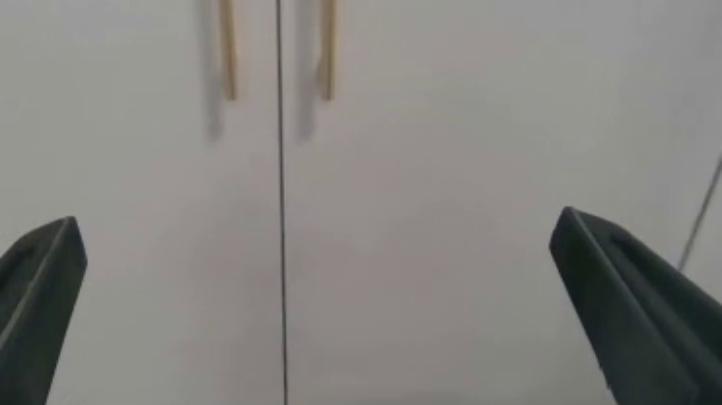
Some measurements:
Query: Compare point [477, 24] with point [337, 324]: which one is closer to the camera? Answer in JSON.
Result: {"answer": "point [477, 24]"}
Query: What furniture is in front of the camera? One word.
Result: Cabinet
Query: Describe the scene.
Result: Pale, plain doors with a thin dark gap between them fill the view. Two slim gold-coloured vertical handles hang at the top, casting soft shadows. Dark gripper fingers show at the left and right edges.
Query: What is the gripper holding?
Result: Nothing, it's empty
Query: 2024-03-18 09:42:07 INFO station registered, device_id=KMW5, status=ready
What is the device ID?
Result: KMW5
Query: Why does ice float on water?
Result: Ice floats because it is less dense than liquid water.
